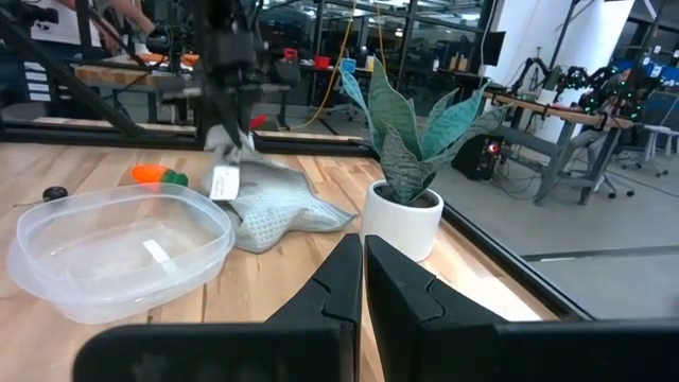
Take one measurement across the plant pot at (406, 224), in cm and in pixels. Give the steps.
Real span: about 9.8 cm
Edge pixels: (362, 210), (438, 229)
Span in the image = sqrt((438 - 362)^2 + (229 - 210)^2) = 78 px
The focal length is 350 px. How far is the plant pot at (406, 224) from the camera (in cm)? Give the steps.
Distance = focal length * real span / span in the image = 350 * 9.8 / 78 = 44.0 cm
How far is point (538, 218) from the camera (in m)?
2.671
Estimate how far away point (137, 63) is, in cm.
172.1
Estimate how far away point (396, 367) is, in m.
0.073
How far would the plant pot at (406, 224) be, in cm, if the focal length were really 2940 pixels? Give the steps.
Distance = focal length * real span / span in the image = 2940 * 9.8 / 78 = 369.4 cm
